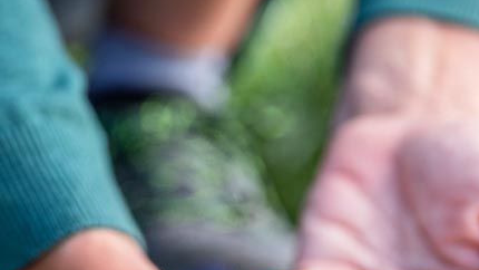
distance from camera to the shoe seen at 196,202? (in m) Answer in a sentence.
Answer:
The shoe seen at 196,202 sits 0.829 metres from the camera.
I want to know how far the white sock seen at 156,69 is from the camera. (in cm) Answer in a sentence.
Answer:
Measured from the camera, the white sock seen at 156,69 is 93.3 centimetres away.
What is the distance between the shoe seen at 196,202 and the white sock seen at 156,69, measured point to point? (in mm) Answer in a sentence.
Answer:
The estimated distance from the white sock seen at 156,69 to the shoe seen at 196,202 is 141 millimetres.
